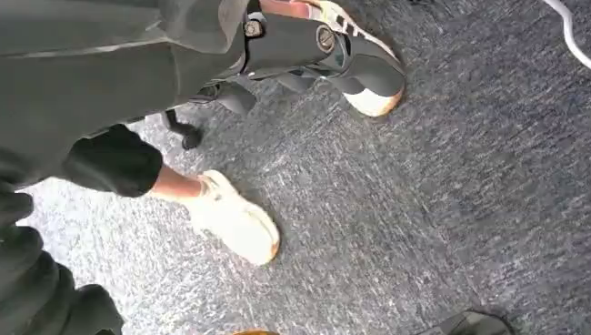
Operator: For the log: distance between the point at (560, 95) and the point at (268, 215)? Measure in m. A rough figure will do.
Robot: The distance is about 0.52 m.
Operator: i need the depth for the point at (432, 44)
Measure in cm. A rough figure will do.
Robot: 62 cm from the camera.
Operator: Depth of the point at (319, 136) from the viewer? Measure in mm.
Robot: Its depth is about 721 mm.
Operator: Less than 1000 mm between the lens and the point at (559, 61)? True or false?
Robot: true
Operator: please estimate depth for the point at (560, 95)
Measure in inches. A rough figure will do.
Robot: It's 20 in away.
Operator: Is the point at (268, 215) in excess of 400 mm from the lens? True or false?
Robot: true
